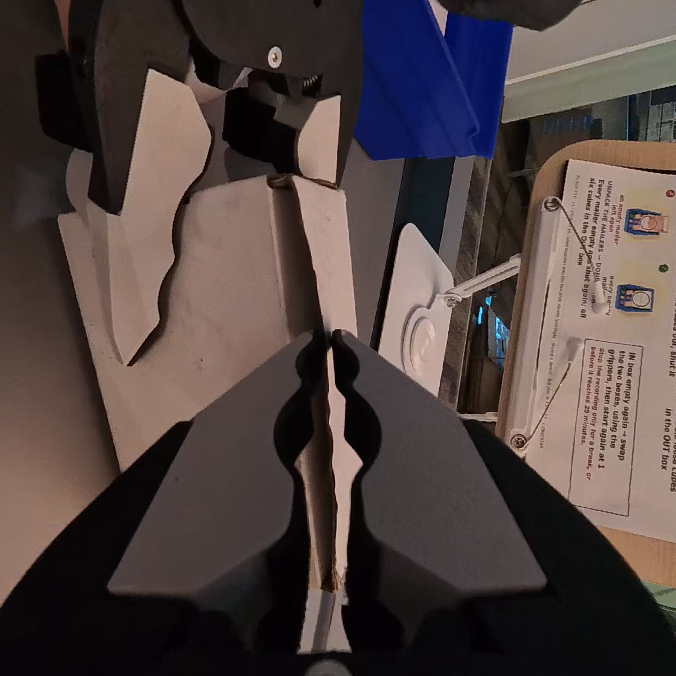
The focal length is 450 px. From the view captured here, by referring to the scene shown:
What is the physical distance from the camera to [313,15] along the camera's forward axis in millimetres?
152

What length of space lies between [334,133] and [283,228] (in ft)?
0.218

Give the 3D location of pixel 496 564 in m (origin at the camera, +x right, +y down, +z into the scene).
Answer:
(0.024, 0.034, 0.065)

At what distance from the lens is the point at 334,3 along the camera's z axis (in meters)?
0.156

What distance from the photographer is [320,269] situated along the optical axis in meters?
0.156

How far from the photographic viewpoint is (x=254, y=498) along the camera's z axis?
0.076 m

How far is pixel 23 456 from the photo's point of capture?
0.183 metres

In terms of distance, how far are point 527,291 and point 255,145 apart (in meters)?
0.259

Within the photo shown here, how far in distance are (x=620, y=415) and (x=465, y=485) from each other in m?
0.316

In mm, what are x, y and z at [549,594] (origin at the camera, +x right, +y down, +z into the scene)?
(30, 36, 61)

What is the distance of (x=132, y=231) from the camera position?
145 mm

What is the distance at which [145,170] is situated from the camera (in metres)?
0.139

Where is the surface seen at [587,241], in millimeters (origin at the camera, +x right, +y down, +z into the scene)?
(199, -75, 370)

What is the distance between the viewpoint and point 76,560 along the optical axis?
0.065 meters

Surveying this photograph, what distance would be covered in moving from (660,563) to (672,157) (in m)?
0.315

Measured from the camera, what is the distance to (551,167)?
0.399 metres
